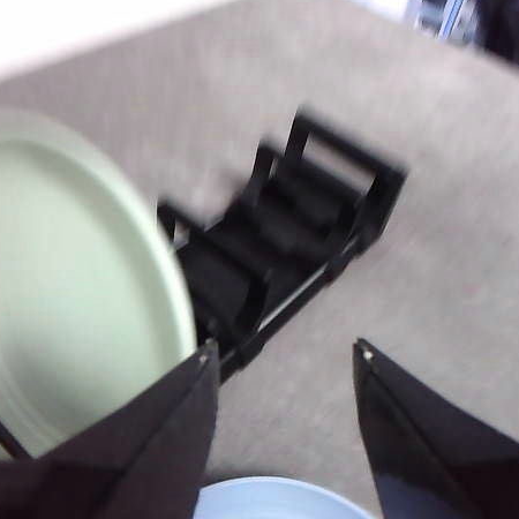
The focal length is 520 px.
To find the pale green plate at pixel (x=53, y=296) in a copy of this photo flipped top-to-bottom, should you look on the right or left? Answer in JSON.
Answer: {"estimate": "left"}
After spinning the image a half circle, would the pale green plate at pixel (x=53, y=296) lie left or right of centre? Answer in JSON.
Answer: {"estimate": "right"}
